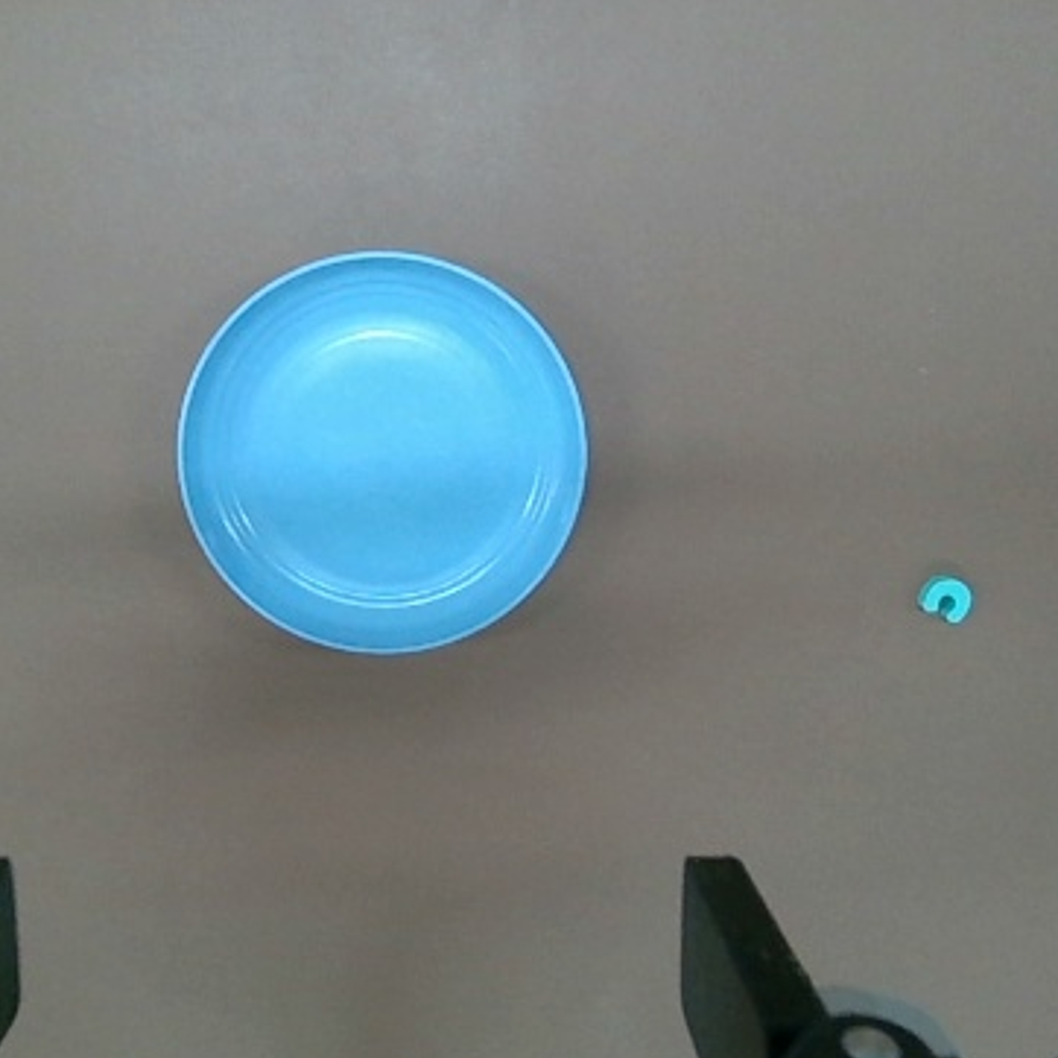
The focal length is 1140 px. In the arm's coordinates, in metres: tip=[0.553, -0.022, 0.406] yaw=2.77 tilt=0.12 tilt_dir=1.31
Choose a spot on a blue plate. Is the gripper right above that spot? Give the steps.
Blue plate: at (378, 448)
Going straight down, the gripper lands at: (392, 413)
Error right in the image ≈ -0.007 m
Error up in the image ≈ -0.018 m
Image right, in the arm's axes = (cos(yaw), sin(yaw)) = (cos(2.77), sin(2.77)) = (-0.932, 0.363)
Image up, in the arm's axes = (-sin(yaw), cos(yaw)) = (-0.363, -0.932)
Move = error right × image right + error up × image up = -0.007 × (-0.932, 0.363) + (-0.018) × (-0.363, -0.932) = (0.013, 0.014) m
Goal = tip + move = (0.553, -0.022) + (0.013, 0.014) = (0.566, -0.008) m
Length of the move = √(0.013² + 0.014²) = 0.019 m
Lined up (within 0.02 m)? 0.019 < 0.02, so yes
